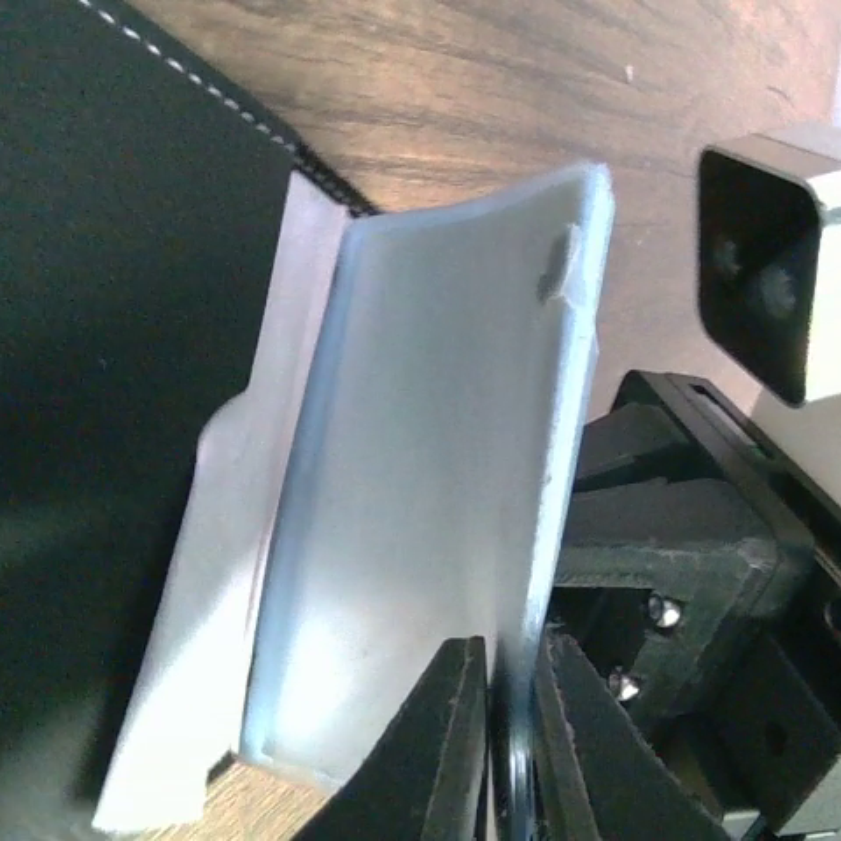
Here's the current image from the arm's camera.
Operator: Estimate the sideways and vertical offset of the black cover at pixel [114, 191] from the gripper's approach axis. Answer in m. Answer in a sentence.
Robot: To center the black cover at pixel [114, 191] on the tool axis, the gripper moves 0.053 meters to the left and 0.062 meters up.
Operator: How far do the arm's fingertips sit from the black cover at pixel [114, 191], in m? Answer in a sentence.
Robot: Distance from the claw tips to the black cover at pixel [114, 191] is estimated at 0.085 meters.
